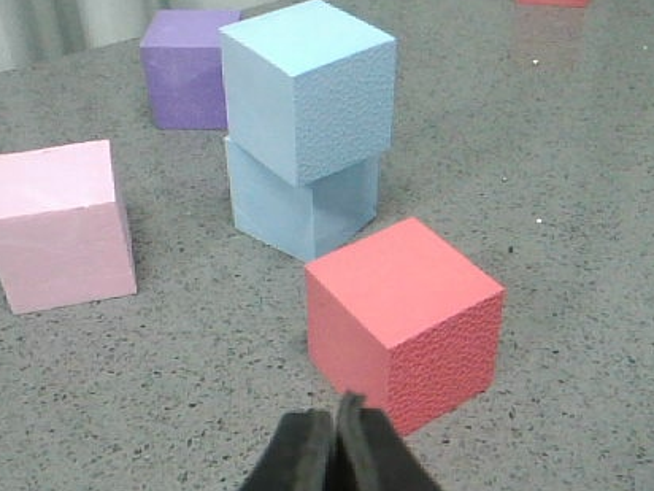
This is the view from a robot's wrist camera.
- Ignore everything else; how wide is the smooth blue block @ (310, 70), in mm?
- ~82 mm
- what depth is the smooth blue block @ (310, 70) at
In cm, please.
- ~33.7 cm
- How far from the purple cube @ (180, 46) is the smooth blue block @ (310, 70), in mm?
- ~193 mm
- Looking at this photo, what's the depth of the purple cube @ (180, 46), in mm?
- ~499 mm
